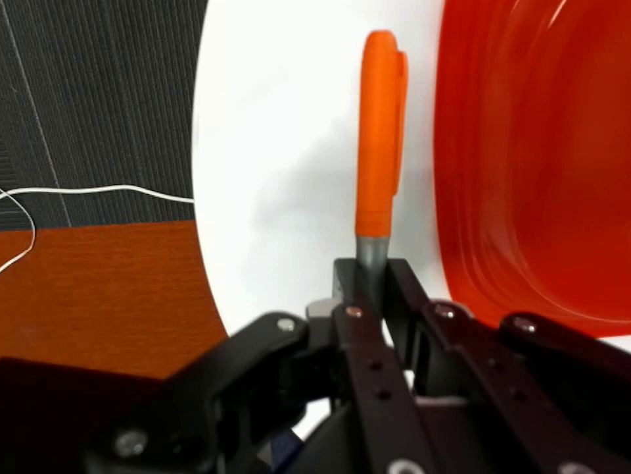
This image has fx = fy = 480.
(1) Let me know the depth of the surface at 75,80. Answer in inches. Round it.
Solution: 36 in
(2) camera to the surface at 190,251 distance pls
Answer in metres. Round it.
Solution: 1.10 m
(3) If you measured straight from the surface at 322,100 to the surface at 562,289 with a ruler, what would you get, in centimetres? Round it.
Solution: 16 cm
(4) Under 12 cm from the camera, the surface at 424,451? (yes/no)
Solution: yes
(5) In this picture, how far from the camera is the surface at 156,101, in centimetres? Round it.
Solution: 94 cm
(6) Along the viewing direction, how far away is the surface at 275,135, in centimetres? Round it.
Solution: 23 cm
